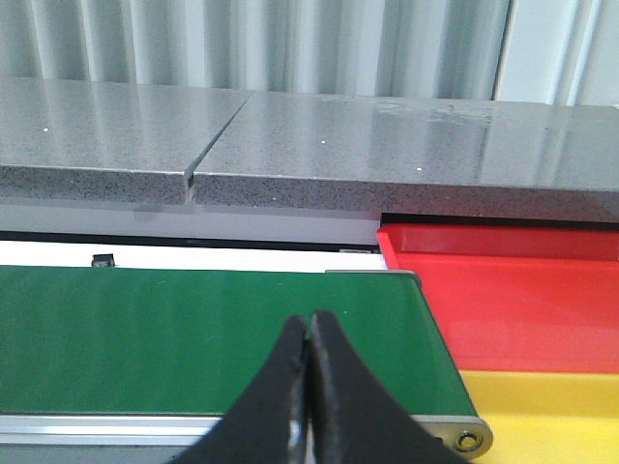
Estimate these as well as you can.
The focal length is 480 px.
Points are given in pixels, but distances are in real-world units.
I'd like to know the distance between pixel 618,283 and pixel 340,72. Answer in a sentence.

Taking depth into account, pixel 618,283 and pixel 340,72 are 74.9 centimetres apart.

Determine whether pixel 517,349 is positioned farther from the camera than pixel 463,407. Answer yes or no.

yes

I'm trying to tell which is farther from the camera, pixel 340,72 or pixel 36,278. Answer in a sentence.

Of pixel 340,72 and pixel 36,278, the camera is farther from pixel 340,72.

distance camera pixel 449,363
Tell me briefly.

Pixel 449,363 lies at roughly 29.4 centimetres from the camera.

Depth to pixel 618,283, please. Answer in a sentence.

The distance from the camera to pixel 618,283 comes out to 52.4 centimetres.

